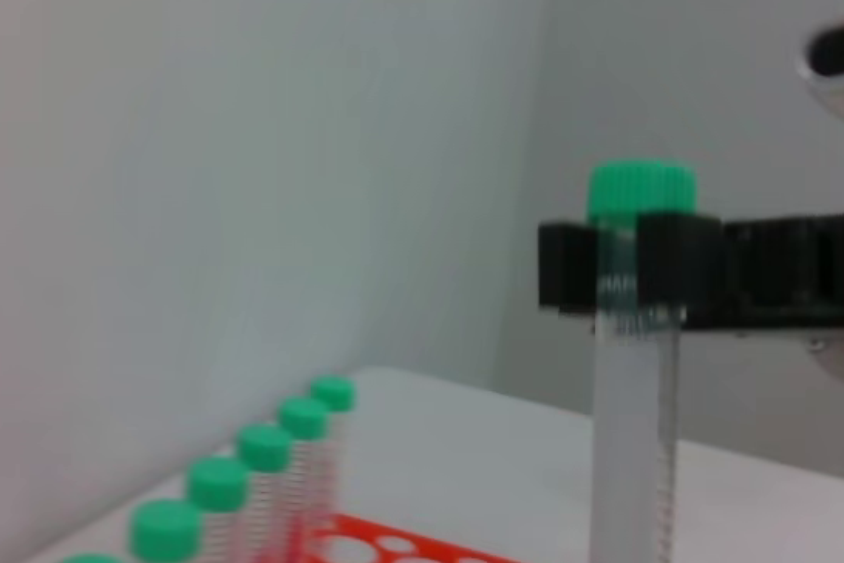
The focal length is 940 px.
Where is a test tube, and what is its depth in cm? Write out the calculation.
Pixel: (166, 526)
Edges: (133, 556), (193, 556)
Size in the image = 193 − 133 = 60 px
True size ≈ 1.8 cm
Depth = focal length × true size ÷ size in the image = 940 × 1.8 ÷ 60 = 28.2 cm
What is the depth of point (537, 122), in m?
1.094
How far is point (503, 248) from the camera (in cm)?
110.2
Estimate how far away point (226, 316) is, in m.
0.614
